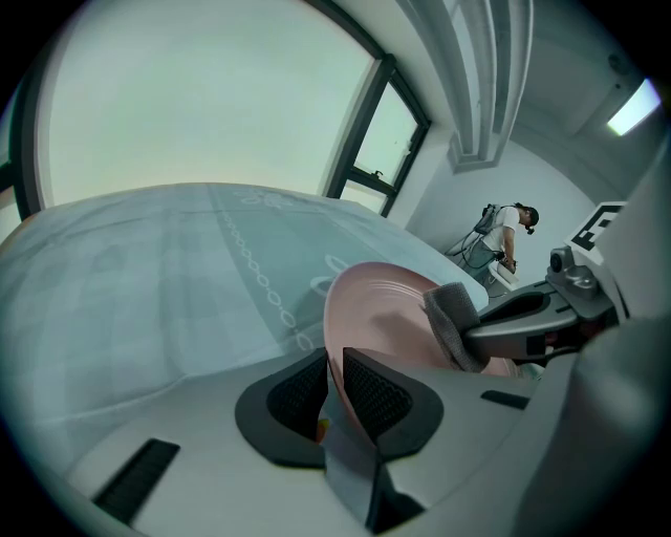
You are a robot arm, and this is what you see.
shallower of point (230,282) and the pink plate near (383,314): Point (230,282)
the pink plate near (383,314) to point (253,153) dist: 94.8 cm
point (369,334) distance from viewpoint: 14.7 cm
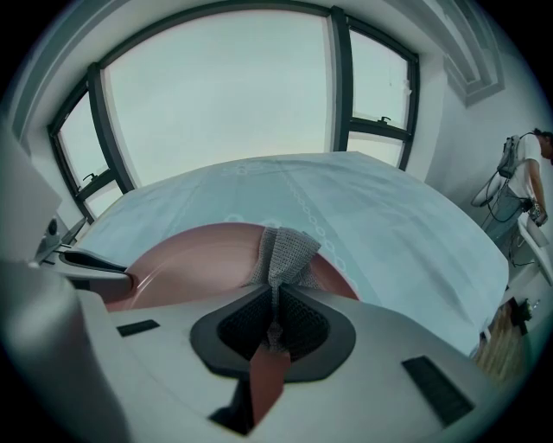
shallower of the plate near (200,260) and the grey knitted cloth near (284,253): The grey knitted cloth
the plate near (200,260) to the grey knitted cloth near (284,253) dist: 10.6 cm
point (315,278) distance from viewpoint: 11.1 cm
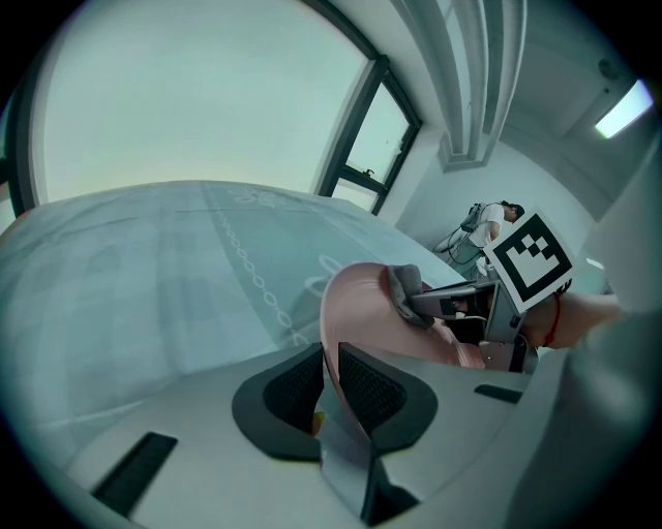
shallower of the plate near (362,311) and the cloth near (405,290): The plate
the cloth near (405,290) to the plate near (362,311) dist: 8.5 cm
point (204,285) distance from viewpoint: 13.3 cm
